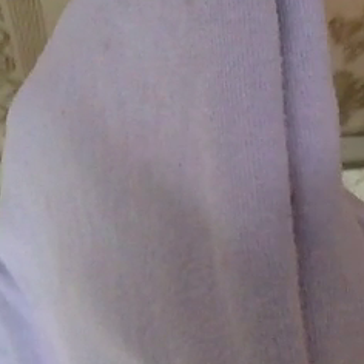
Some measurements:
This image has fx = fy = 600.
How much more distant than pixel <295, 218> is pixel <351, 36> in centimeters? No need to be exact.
The additional distance from the camera to pixel <351, 36>, beyond pixel <295, 218>, is 27 centimetres.

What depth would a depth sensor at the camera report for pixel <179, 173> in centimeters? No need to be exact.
Pixel <179, 173> lies at roughly 9 centimetres from the camera.

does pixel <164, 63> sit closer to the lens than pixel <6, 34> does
Yes.

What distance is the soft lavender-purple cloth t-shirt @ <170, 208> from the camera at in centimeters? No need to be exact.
The soft lavender-purple cloth t-shirt @ <170, 208> appears at a camera distance of 9 centimetres.

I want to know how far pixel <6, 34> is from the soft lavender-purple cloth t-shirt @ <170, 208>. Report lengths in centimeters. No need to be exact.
In the real scene, pixel <6, 34> and the soft lavender-purple cloth t-shirt @ <170, 208> are separated by 26 centimetres, point to point.

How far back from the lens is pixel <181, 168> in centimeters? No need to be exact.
The depth at pixel <181, 168> is 9 centimetres.

